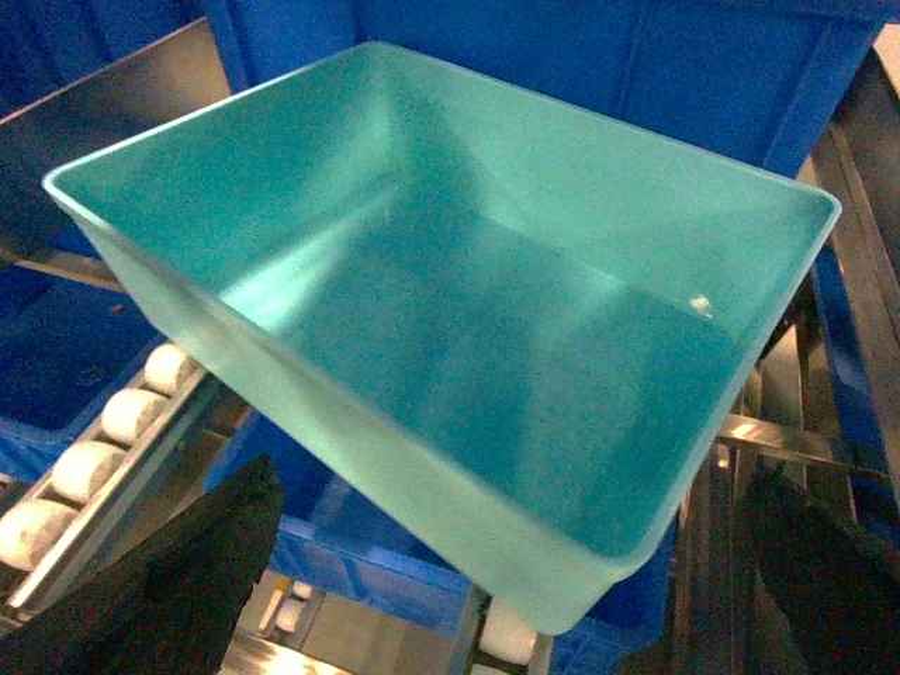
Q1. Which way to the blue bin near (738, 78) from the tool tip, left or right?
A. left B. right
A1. B

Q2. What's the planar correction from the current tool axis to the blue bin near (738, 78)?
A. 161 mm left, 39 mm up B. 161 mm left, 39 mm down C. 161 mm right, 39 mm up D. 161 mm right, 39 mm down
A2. C

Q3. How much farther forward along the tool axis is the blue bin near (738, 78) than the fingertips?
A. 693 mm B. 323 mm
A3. B

